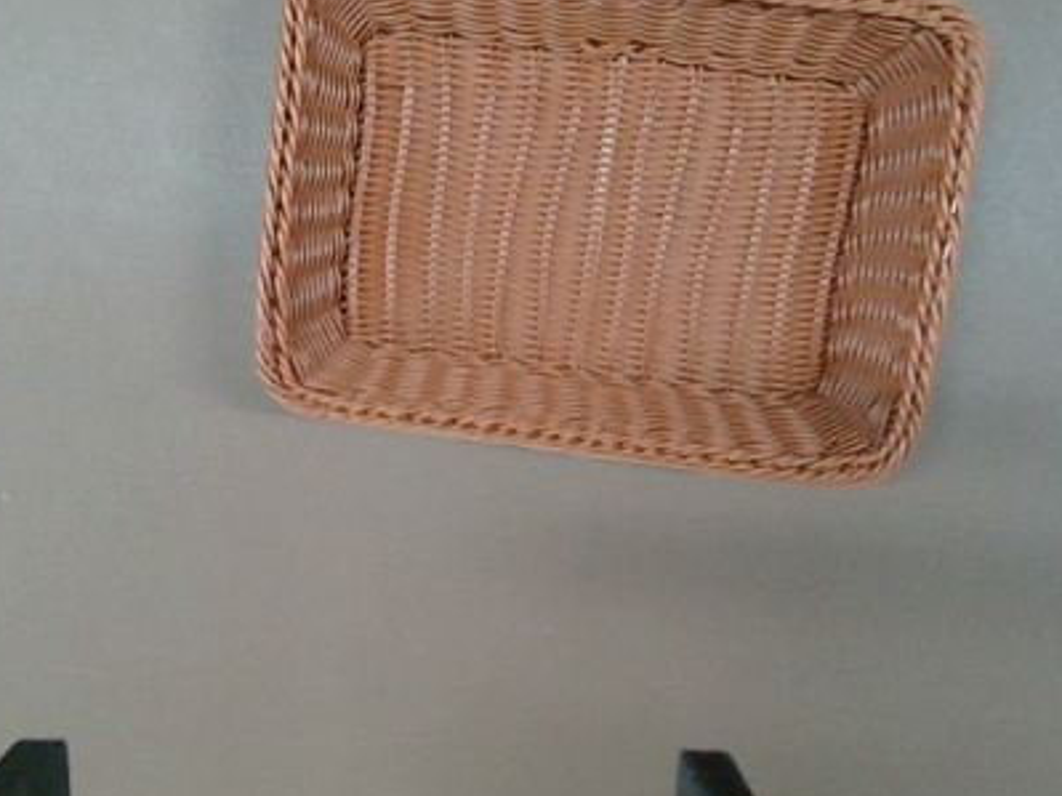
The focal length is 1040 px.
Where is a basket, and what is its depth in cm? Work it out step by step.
Position in the image: (605, 203)
Edge pixels: (270, 159), (953, 249)
Size in the image = √((953 - 270)² + (249 - 159)²) = 689 px
Real size ≈ 34.4 cm
Distance = focal length × real size / size in the image = 1040 × 34.4 / 689 = 51.9 cm
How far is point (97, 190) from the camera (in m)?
0.583
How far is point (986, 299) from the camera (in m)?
0.576
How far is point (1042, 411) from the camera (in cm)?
58.5
